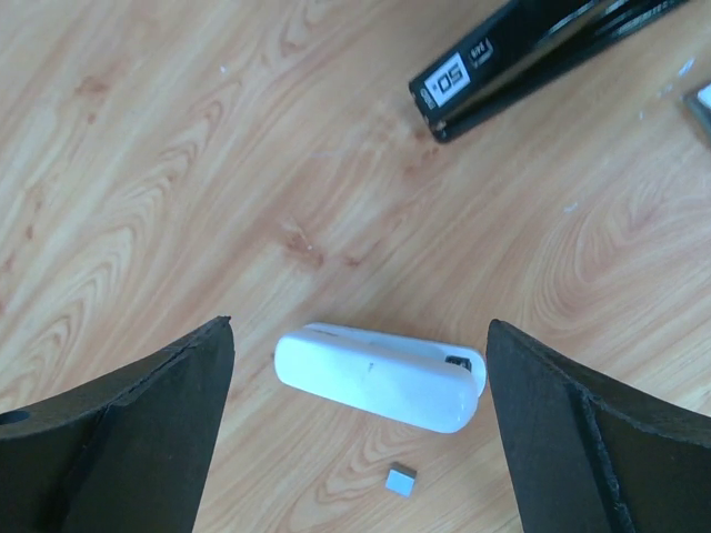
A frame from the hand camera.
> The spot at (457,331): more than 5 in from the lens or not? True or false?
true
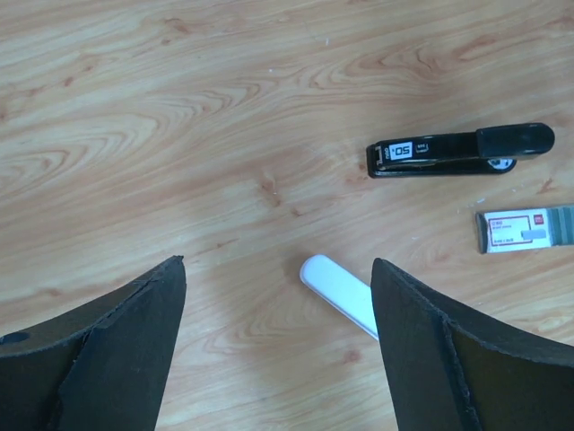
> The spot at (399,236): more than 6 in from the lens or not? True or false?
true
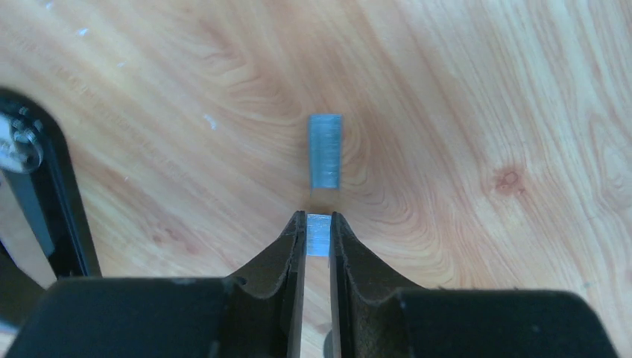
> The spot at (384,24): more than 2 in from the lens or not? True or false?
true
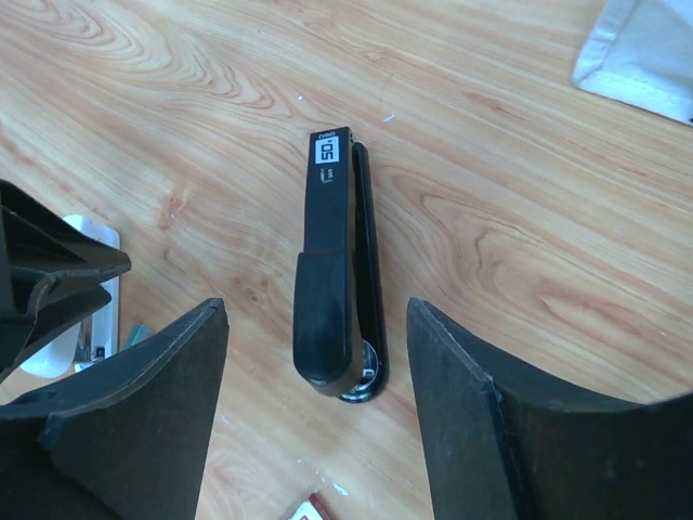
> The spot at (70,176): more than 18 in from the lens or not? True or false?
false
